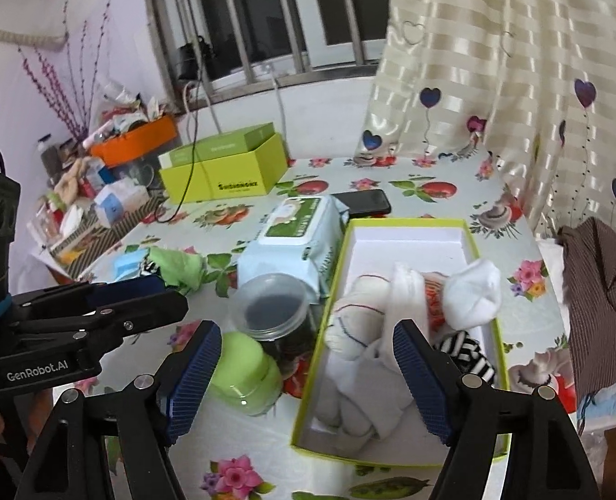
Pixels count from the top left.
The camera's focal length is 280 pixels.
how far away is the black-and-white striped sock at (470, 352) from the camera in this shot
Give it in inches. 8 in
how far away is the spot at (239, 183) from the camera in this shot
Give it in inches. 22 in
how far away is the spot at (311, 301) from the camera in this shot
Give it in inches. 11 in
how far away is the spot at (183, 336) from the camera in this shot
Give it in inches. 12 in
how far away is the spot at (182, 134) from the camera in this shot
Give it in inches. 30 in
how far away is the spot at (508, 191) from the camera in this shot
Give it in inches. 13 in
